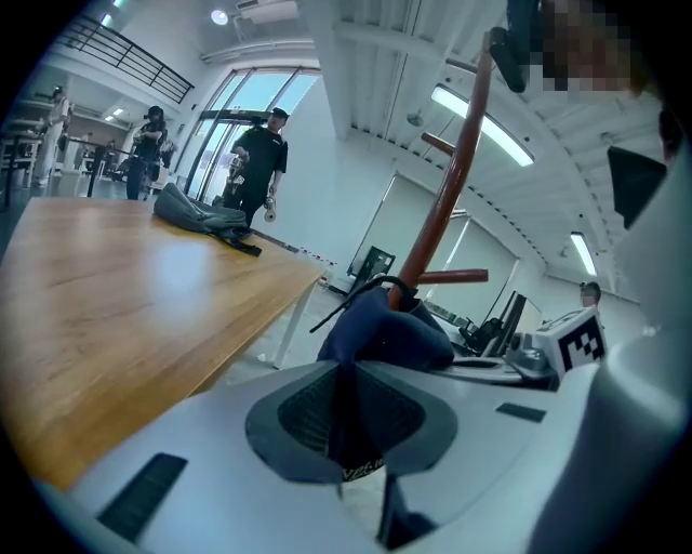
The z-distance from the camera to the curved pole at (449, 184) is 0.192 m.
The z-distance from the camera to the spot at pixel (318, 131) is 2.477 m.
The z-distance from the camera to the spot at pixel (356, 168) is 2.599 m.
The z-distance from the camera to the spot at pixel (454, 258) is 2.838 m.
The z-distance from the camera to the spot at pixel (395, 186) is 2.700 m.
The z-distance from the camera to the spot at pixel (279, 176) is 1.628 m.
